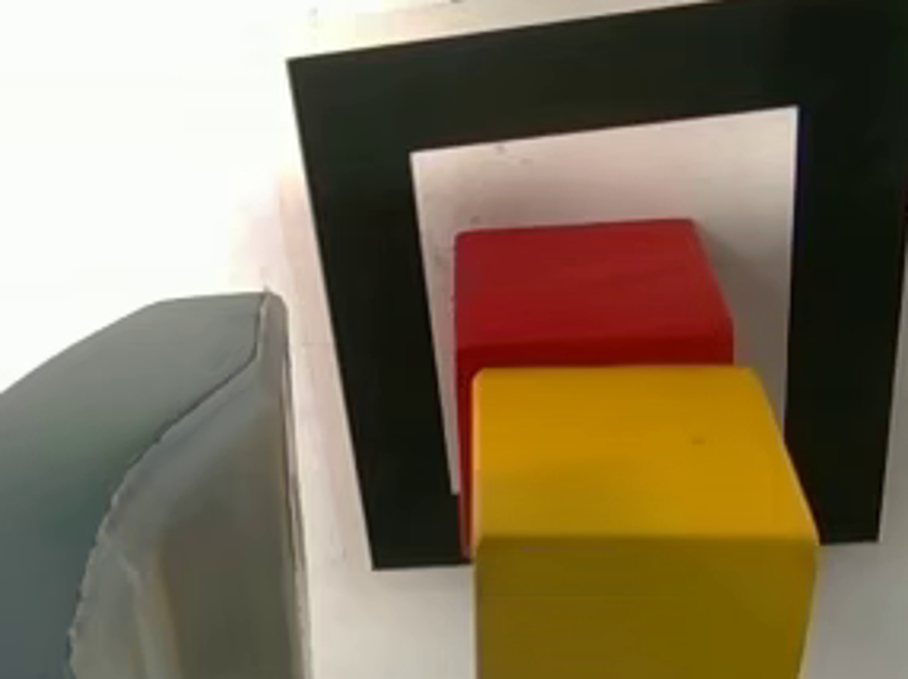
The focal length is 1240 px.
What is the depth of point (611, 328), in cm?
17.9
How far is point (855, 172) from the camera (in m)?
0.199
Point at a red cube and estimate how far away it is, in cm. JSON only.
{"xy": [573, 293], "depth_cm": 19.0}
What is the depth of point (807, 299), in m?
0.212
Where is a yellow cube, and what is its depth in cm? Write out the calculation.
Pixel: (642, 531)
Edges: (474, 569), (814, 569)
Apparent size = 814 − 474 = 340 px
Physical size ≈ 3.9 cm
Depth = focal length × physical size / apparent size = 1240 × 3.9 / 340 = 14.2 cm
